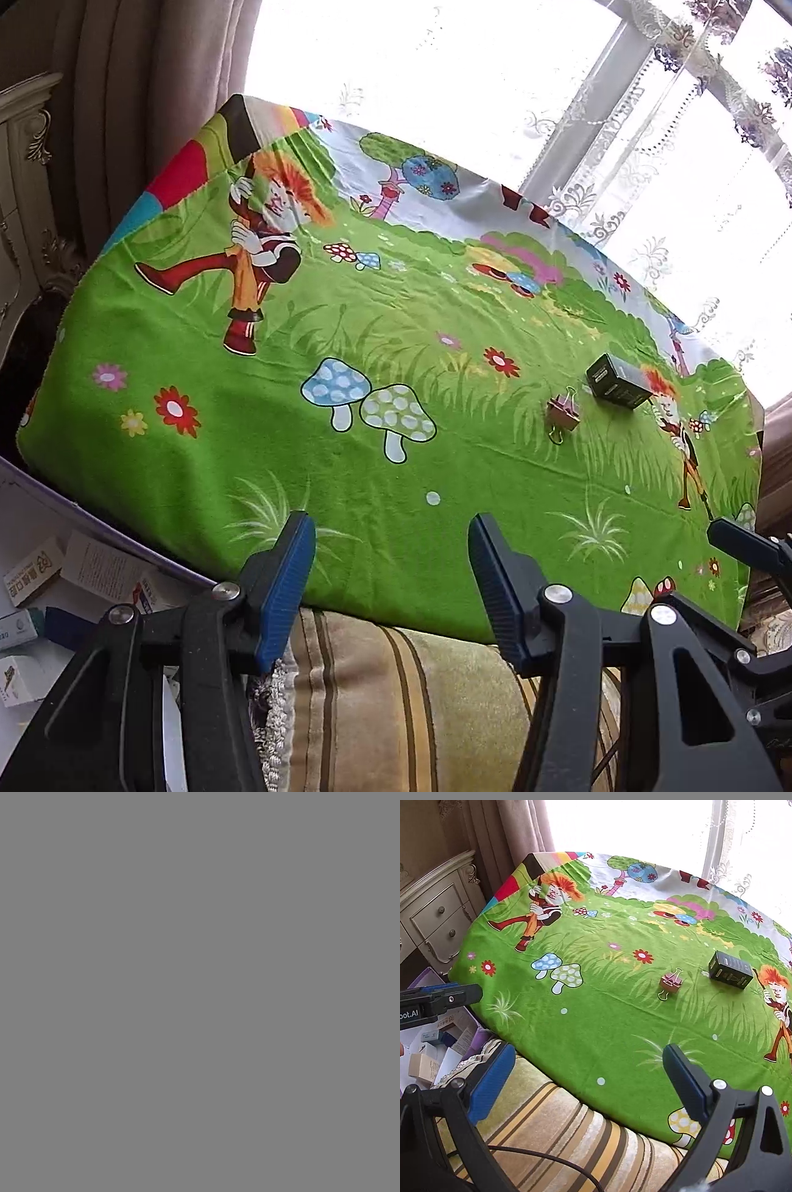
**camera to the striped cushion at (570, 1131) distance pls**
5.8 in

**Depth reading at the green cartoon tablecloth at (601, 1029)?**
10.2 in

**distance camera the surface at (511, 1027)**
10.2 in

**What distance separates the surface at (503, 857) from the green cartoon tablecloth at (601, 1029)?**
26.3 in

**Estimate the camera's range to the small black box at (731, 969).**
10.6 in

